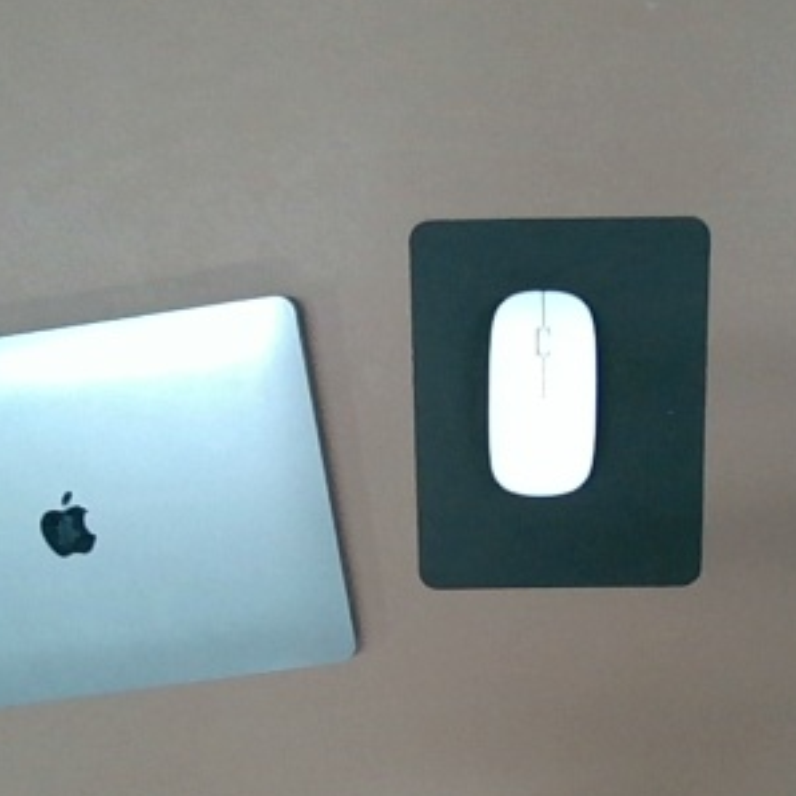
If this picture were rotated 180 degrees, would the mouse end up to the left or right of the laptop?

left

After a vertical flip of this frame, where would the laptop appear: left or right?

left

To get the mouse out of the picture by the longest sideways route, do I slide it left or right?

left

